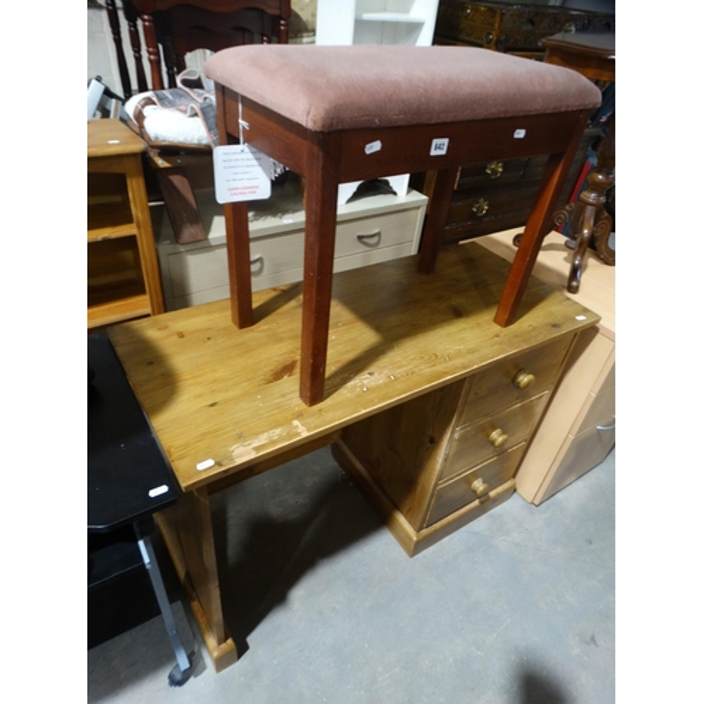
Q1. What's the z-distance of the pink velvet seat cushion at (396, 83) from the camera?
A1. about 32.0 inches

Q2. The auction lot tag at (241, 173): more than 20 inches from the lens or not?
A2. yes

Q3. How far from the camera would you say point (328, 214) is?
A3. about 32.5 inches

Q4. How far is the pink velvet seat cushion at (396, 83) to the auction lot tag at (241, 173)?
A4. about 11.4 inches

Q5. Compare point (525, 97) with point (562, 309): which one is closer to the camera?
A5. point (525, 97)

